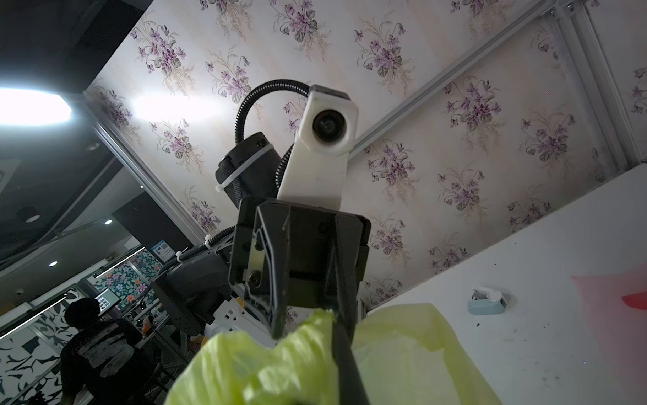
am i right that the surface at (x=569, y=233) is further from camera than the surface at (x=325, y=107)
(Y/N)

Y

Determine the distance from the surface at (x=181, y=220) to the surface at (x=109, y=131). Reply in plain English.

A string stretched from the surface at (x=181, y=220) to the surface at (x=109, y=131) would measure 305 millimeters.

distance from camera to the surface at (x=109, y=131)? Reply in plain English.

The scene depth at the surface at (x=109, y=131) is 691 millimeters.

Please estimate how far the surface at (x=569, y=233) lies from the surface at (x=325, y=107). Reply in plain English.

The direct distance between the surface at (x=569, y=233) and the surface at (x=325, y=107) works out to 617 millimeters.

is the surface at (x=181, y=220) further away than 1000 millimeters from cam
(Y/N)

N

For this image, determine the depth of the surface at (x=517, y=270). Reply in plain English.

The depth of the surface at (x=517, y=270) is 497 millimeters.

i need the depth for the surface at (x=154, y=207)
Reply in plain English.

From the lens, the surface at (x=154, y=207) is about 820 millimeters away.

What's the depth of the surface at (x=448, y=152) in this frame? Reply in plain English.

From where the picture was taken, the surface at (x=448, y=152) is about 606 millimeters away.

